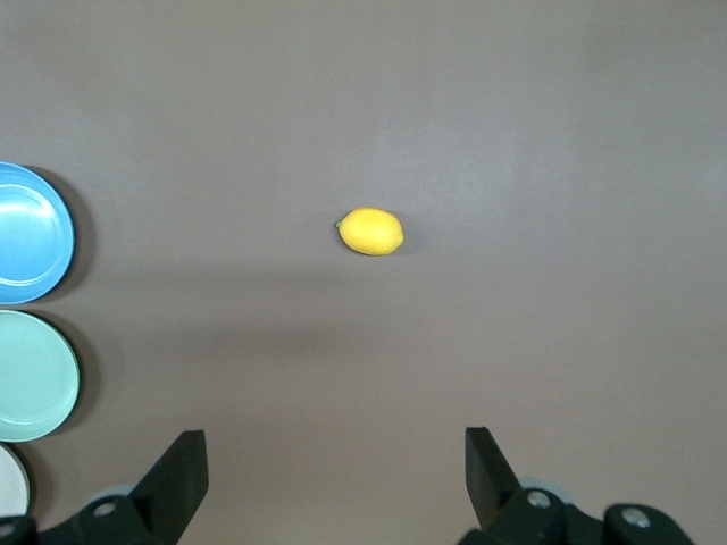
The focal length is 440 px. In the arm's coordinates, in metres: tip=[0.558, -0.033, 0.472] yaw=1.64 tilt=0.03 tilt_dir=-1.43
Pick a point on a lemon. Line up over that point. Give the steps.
Lemon: pixel (370, 232)
Where the gripper would land: (364, 277)
Error right in the image ≈ 0.011 m
Error up in the image ≈ 0.065 m
Image right, in the arm's axes = (cos(yaw), sin(yaw)) = (cos(1.64), sin(1.64)) = (-0.069, 0.998)
Image up, in the arm's axes = (-sin(yaw), cos(yaw)) = (-0.998, -0.069)
Move = error right × image right + error up × image up = 0.011 × (-0.069, 0.998) + 0.065 × (-0.998, -0.069) = (-0.066, 0.006) m
Goal = tip + move = (0.558, -0.033) + (-0.066, 0.006) = (0.492, -0.027) m
Distance to move = √((-0.066)² + 0.006²) = 0.066 m
Lined up before the move (within 0.02 m)? 0.066 ≥ 0.02, so no
